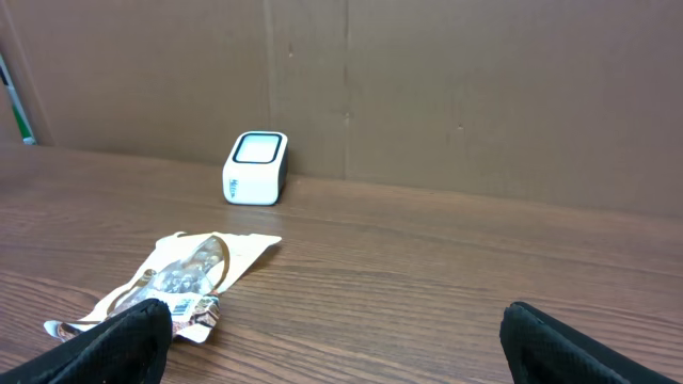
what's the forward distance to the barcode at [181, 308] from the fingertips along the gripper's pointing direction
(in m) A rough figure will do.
About 0.16 meters.
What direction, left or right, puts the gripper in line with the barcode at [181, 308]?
Left.
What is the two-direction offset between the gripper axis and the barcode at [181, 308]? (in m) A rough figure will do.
Left 0.14 meters, down 0.15 meters.
